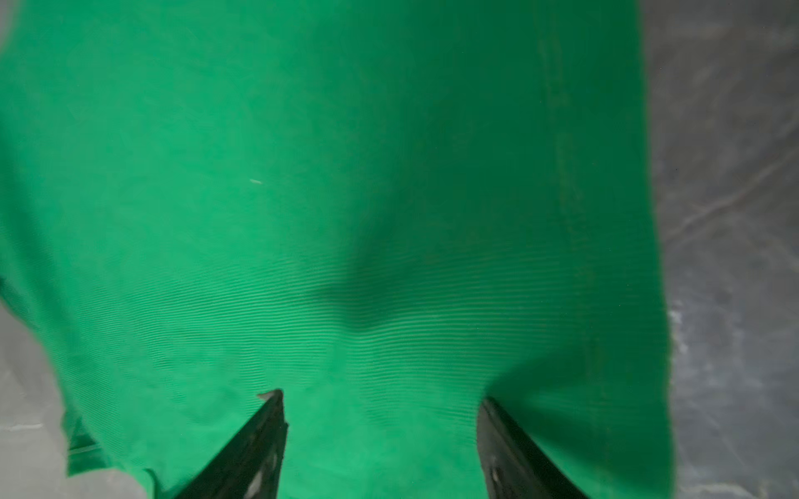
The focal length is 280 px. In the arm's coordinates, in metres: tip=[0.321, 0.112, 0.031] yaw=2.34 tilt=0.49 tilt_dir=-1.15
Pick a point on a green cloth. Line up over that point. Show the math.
Green cloth: at (328, 200)
Going straight down, the gripper lands at: (402, 373)
Gap right in the image ≈ -0.027 m
Gap up in the image ≈ 0.063 m
Image right, in the arm's axes = (cos(yaw), sin(yaw)) = (cos(2.34), sin(2.34)) = (-0.696, 0.718)
Image up, in the arm's axes = (-sin(yaw), cos(yaw)) = (-0.718, -0.696)
Move = gap right * image right + gap up * image up = -0.027 * (-0.696, 0.718) + 0.063 * (-0.718, -0.696) = (-0.026, -0.063) m
Goal = tip + move = (0.321, 0.112) + (-0.026, -0.063) = (0.295, 0.049) m
Length of the move = sqrt((-0.026)^2 + (-0.063)^2) = 0.068 m
Lined up to begin with (within 0.02 m)? 0.068 >= 0.02, so no
